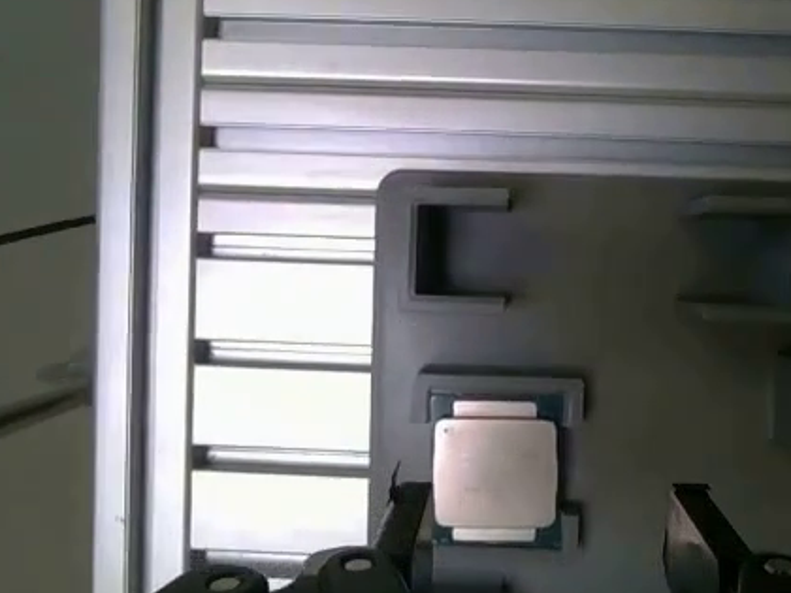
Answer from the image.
<question>Would the cpu go between two walls 30 millimeters apart? Answer yes or no.</question>
<answer>no</answer>
<question>Roughly how far is the cpu at pixel (496, 477) from the grey fixture plate at pixel (643, 388) in the actual scene (millimeters)?</question>
<answer>61 millimeters</answer>
